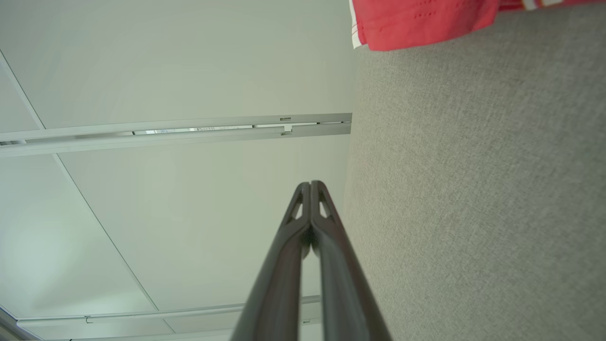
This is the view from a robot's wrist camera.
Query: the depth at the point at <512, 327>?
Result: 0.136 m.
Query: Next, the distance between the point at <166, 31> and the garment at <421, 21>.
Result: Roughly 0.686 m.
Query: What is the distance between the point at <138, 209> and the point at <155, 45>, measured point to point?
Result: It comes to 0.548 m.
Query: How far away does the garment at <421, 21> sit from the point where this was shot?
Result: 0.114 m from the camera.
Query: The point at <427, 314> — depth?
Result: Approximately 0.217 m.
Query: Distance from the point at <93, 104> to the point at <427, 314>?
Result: My estimate is 0.897 m.
